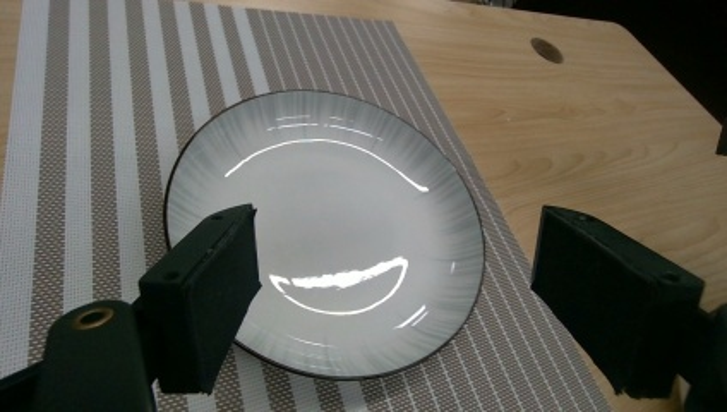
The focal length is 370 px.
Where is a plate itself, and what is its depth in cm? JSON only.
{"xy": [369, 232], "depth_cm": 23.8}
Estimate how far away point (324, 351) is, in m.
0.188
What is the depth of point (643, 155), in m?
0.408
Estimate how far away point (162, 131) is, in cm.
22.8
